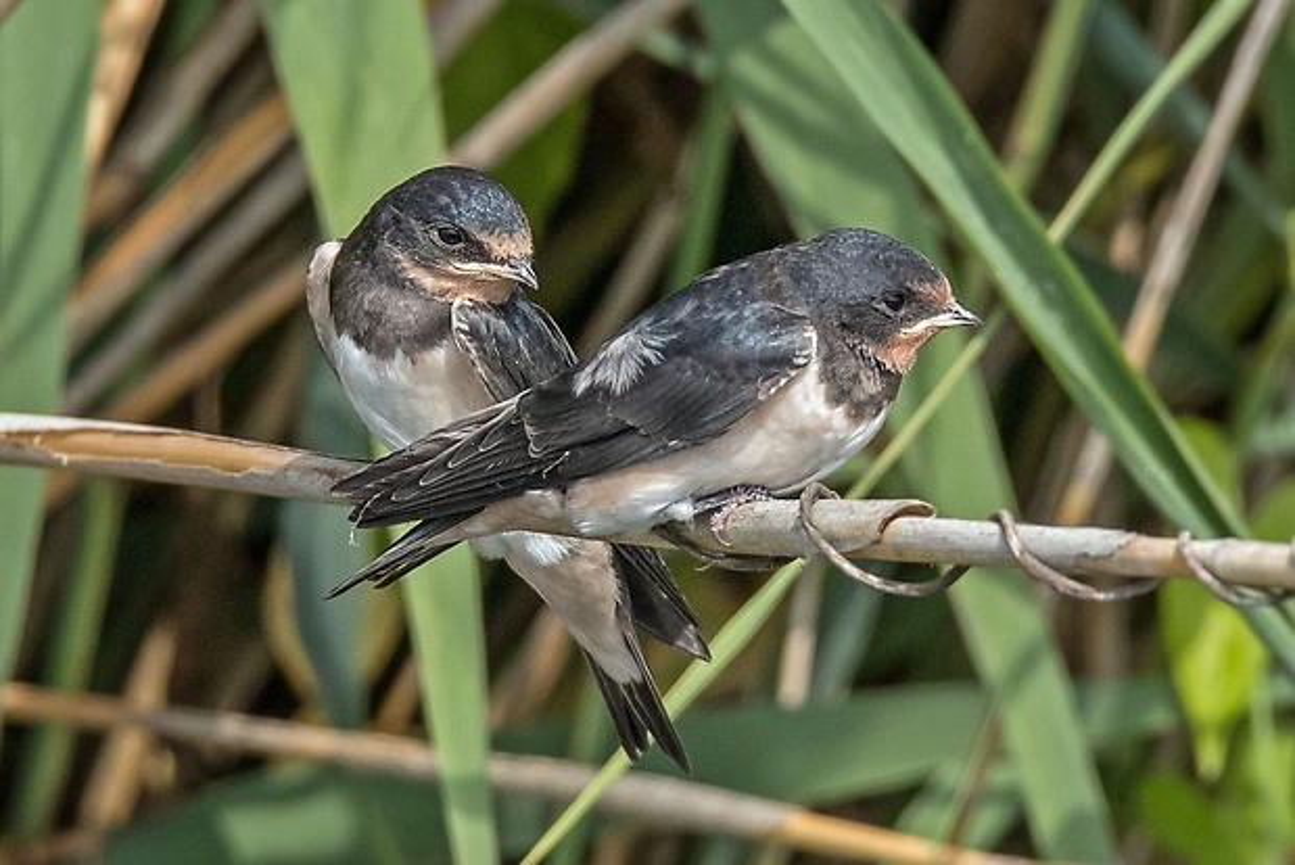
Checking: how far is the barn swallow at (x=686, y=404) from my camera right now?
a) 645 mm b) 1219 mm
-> a
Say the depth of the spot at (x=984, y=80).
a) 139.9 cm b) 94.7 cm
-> b
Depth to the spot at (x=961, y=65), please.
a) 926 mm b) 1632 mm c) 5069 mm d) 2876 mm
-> a
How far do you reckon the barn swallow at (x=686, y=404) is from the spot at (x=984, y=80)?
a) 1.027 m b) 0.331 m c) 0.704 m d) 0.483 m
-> b
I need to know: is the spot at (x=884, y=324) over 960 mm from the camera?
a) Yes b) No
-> b
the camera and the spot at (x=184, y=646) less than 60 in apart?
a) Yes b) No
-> a
